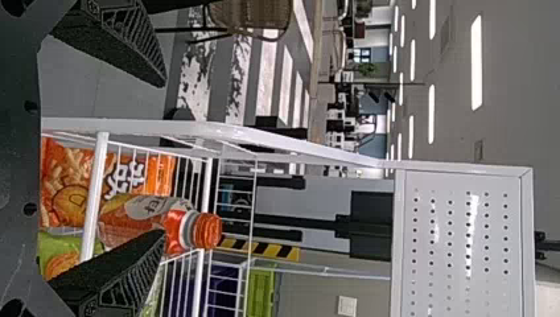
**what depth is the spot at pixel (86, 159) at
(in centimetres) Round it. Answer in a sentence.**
Measured from the camera, the spot at pixel (86, 159) is 52 cm away.

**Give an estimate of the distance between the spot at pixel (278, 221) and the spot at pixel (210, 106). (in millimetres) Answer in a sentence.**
A straight line from the spot at pixel (278, 221) to the spot at pixel (210, 106) would be 1329 mm long.

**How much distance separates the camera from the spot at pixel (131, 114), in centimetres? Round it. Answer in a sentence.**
From the lens, the spot at pixel (131, 114) is about 156 cm away.

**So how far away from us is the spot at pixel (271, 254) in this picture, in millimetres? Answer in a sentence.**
In this image, the depth of the spot at pixel (271, 254) is roughly 2126 mm.

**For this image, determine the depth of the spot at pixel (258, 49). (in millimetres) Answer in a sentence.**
The spot at pixel (258, 49) sits 3405 mm from the camera.

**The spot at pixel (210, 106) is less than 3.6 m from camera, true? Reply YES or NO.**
YES.

